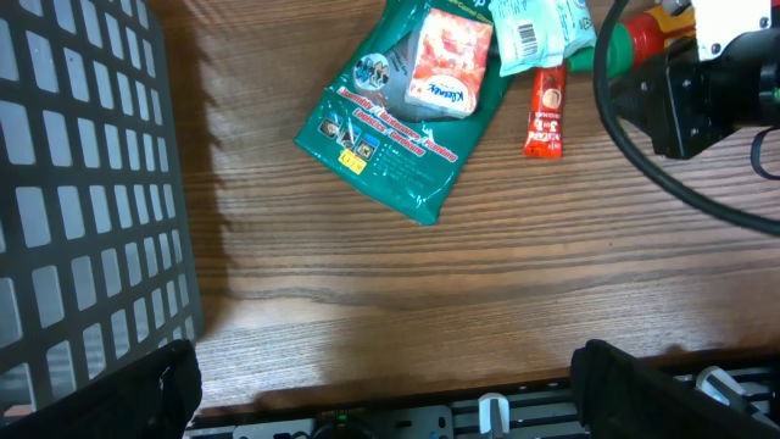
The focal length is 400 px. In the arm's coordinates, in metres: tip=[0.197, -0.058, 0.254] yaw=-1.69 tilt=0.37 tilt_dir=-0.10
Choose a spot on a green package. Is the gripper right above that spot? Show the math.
Green package: pixel (394, 144)
Spot straight below the gripper: (392, 232)
Gap right in the picture ≈ 0.002 m
Gap up in the picture ≈ 0.078 m
Picture right, in the arm's axes = (cos(yaw), sin(yaw)) = (cos(-1.69), sin(-1.69)) = (-0.119, -0.993)
Picture up, in the arm's axes = (-sin(yaw), cos(yaw)) = (0.993, -0.119)
Move = gap right × picture right + gap up × picture up = 0.002 × (-0.119, -0.993) + 0.078 × (0.993, -0.119) = (0.077, -0.011) m
Goal = tip + move = (0.197, -0.058) + (0.077, -0.011) = (0.274, -0.069) m
Distance to move = √(0.077² + (-0.011)²) = 0.078 m
Lined up (within 0.02 m)? 0.078 ≥ 0.02, so no
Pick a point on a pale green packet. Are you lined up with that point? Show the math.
Pale green packet: pixel (545, 29)
Spot straight below the gripper: (392, 232)
Gap right in the picture ≈ 0.121 m
Gap up in the picture ≈ 0.167 m
Picture right, in the arm's axes = (cos(yaw), sin(yaw)) = (cos(-1.69), sin(-1.69)) = (-0.119, -0.993)
Picture up, in the arm's axes = (-sin(yaw), cos(yaw)) = (0.993, -0.119)
Move = gap right × picture right + gap up × picture up = 0.121 × (-0.119, -0.993) + 0.167 × (0.993, -0.119) = (0.151, -0.140) m
Goal = tip + move = (0.197, -0.058) + (0.151, -0.140) = (0.348, -0.198) m
Distance to move = √(0.151² + (-0.140)²) = 0.206 m
Lined up (within 0.02 m)? 0.206 ≥ 0.02, so no
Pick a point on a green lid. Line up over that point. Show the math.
Green lid: pixel (622, 46)
Spot straight below the gripper: (392, 232)
Gap right in the picture ≈ 0.178 m
Gap up in the picture ≈ 0.152 m
Picture right, in the arm's axes = (cos(yaw), sin(yaw)) = (cos(-1.69), sin(-1.69)) = (-0.119, -0.993)
Picture up, in the arm's axes = (-sin(yaw), cos(yaw)) = (0.993, -0.119)
Move = gap right × picture right + gap up × picture up = 0.178 × (-0.119, -0.993) + 0.152 × (0.993, -0.119) = (0.130, -0.195) m
Goal = tip + move = (0.197, -0.058) + (0.130, -0.195) = (0.327, -0.253) m
Distance to move = √(0.130² + (-0.195)²) = 0.234 m
Lined up already (within 0.02 m)? 0.234 ≥ 0.02, so no
